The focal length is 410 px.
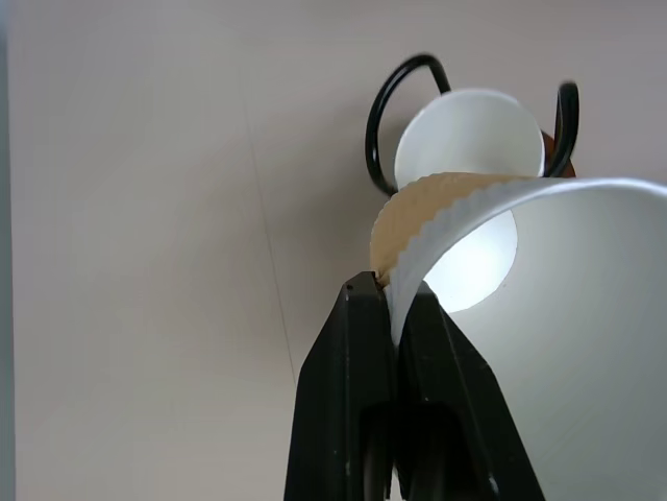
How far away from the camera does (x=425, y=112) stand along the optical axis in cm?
21.5

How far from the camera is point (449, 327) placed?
68mm

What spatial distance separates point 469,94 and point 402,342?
7.01 inches

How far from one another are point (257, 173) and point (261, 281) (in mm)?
99

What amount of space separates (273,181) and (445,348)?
323 mm

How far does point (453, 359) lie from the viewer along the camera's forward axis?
6.3 cm

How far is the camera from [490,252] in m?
0.150

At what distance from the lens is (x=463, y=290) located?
156 millimetres

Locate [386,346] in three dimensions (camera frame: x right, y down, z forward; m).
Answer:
(0.008, 0.015, 0.064)

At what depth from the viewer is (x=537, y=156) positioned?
0.190 m

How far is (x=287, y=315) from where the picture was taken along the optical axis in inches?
13.90

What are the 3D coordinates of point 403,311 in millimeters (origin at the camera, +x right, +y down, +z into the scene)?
(12, 10, 69)

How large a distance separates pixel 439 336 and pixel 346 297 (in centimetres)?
1.7

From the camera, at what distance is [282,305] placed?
0.356 metres

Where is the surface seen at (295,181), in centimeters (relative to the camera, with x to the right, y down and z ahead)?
(-3.3, -6.2, 35.8)

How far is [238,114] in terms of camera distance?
39.5 cm
